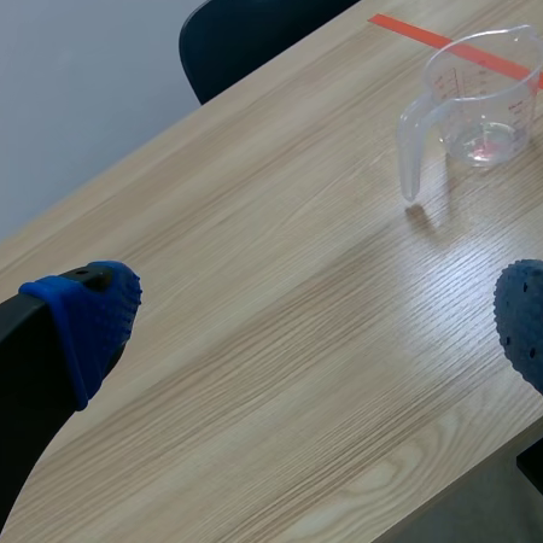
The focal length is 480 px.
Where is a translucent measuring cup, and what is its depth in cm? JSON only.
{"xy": [482, 81], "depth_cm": 42.5}
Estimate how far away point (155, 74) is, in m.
1.096
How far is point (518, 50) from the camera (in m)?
0.387
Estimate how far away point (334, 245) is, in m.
0.434
